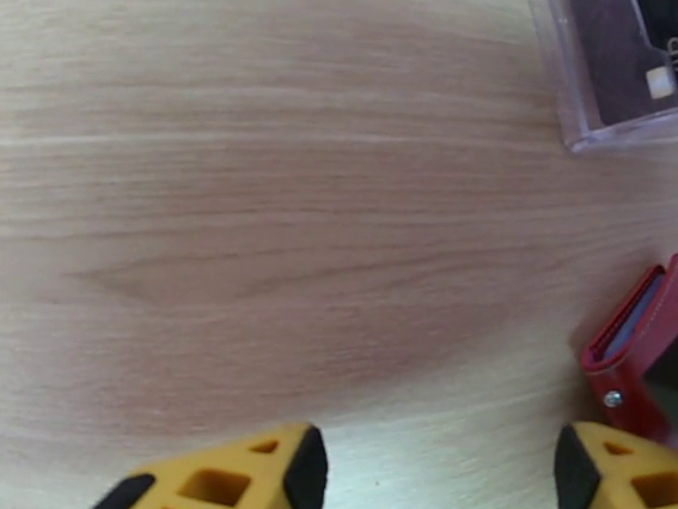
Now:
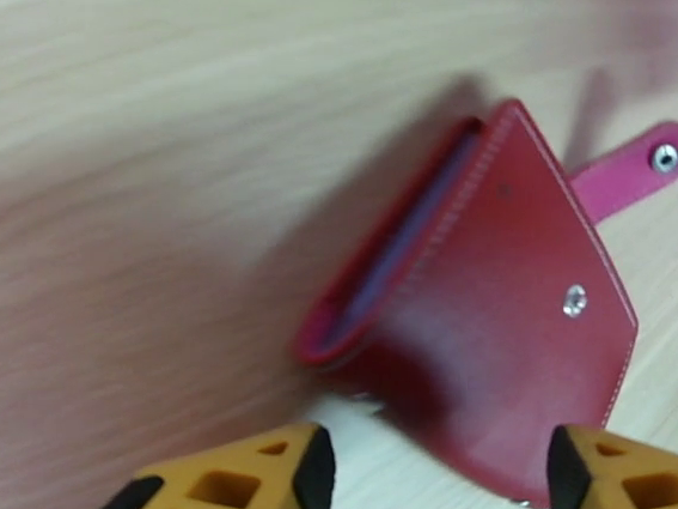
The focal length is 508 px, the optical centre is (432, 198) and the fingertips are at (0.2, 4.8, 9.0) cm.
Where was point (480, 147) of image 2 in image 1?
[665, 279]
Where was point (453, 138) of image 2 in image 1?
[650, 275]
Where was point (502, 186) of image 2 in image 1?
[677, 300]
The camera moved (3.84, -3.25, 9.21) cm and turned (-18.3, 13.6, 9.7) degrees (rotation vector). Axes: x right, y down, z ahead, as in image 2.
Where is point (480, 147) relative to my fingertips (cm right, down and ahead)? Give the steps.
Same point in image 1: (665, 279)
Lens distortion: too large to triangulate
Depth ≈ 11.2 cm
Right of the camera = (x - centre x) · depth / focal length = (480 - 432) · 11.2 / 508 = 1.1 cm
Down from the camera = (y - centre y) · depth / focal length = (147 - 198) · 11.2 / 508 = -1.1 cm
From the fingertips = (right, down, depth) - fingertips = (1.1, -1.1, 11.2) - (0.2, 4.8, 9.0) = (0.9, -5.9, 2.2) cm
If I closed now, would that point be between the fingertips? no
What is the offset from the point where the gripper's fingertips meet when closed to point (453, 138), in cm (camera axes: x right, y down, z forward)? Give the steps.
Same point in image 1: (650, 275)
Lens distortion: too large to triangulate
Depth ≈ 12.5 cm
Right of the camera = (x - centre x) · depth / focal length = (453 - 432) · 12.5 / 508 = 0.5 cm
Down from the camera = (y - centre y) · depth / focal length = (138 - 198) · 12.5 / 508 = -1.5 cm
From the fingertips = (right, down, depth) - fingertips = (0.5, -1.5, 12.5) - (0.2, 4.8, 9.0) = (0.3, -6.3, 3.5) cm
If I closed now, would that point be between the fingertips? no
